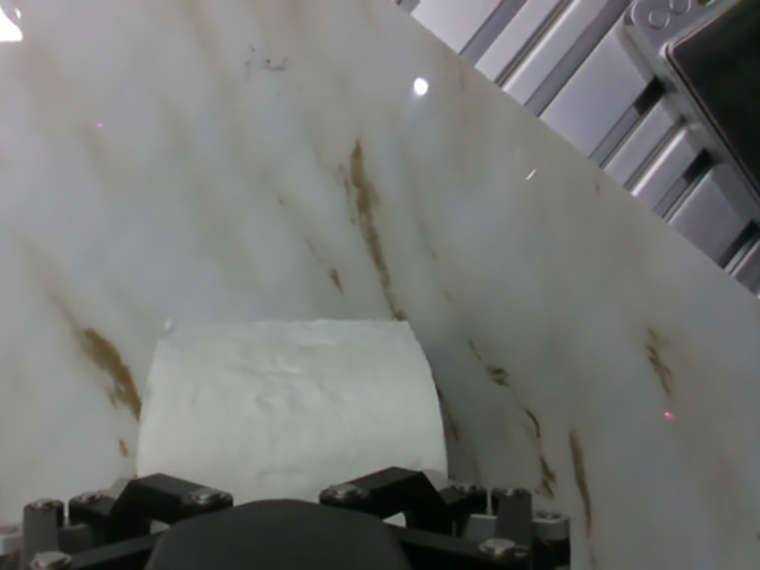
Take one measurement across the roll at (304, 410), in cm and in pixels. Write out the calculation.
Real size ≈ 10.4 cm
Edges: (141, 414), (439, 407)
Apparent size = √((439 − 141)² + (414 − 407)²) = 298 px
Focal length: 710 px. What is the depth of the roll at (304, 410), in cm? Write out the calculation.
Distance = focal length × real size / apparent size = 710 × 10.4 / 298 = 24.8 cm
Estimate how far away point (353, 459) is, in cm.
24.4
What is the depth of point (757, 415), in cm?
34.1
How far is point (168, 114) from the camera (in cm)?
34.0
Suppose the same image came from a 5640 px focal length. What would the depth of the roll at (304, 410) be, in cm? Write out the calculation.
Distance = focal length × real size / apparent size = 5640 × 10.4 / 298 = 196.8 cm
